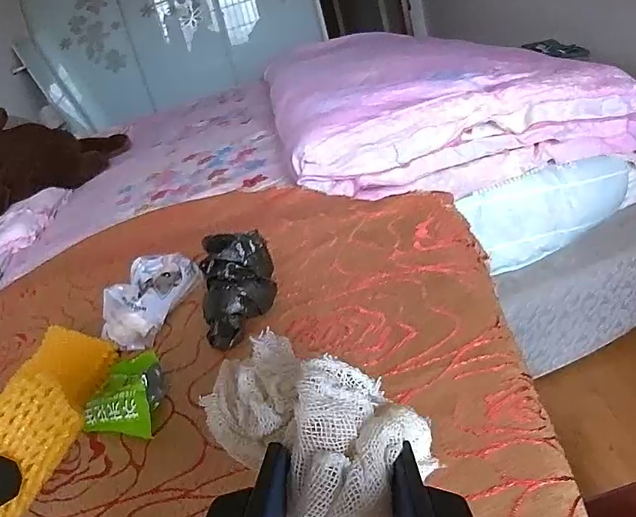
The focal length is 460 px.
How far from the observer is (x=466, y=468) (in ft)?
0.558

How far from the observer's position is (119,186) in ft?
4.008

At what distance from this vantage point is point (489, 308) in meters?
0.255

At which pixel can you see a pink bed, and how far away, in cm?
[418, 115], 74.1 cm

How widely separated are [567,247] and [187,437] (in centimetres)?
82.0

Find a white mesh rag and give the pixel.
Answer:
(337, 438)

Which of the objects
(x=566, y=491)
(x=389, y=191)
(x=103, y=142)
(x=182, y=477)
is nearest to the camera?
(x=566, y=491)

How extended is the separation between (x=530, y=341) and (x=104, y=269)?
73.8cm

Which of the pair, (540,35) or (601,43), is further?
(540,35)

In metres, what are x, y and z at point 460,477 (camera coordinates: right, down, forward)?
(0.059, 0.088, 0.167)

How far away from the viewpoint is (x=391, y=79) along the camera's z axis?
91.3 cm

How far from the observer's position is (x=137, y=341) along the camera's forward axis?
11.27 inches

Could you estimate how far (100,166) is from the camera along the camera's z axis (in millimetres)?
1509

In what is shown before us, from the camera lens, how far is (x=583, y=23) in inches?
77.12

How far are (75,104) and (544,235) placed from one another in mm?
3651

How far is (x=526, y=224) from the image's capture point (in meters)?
0.787

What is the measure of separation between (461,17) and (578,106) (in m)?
3.078

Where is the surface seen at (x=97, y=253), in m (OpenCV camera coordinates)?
(-0.252, -0.015, 0.488)

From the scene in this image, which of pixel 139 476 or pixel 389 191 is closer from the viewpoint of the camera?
pixel 139 476
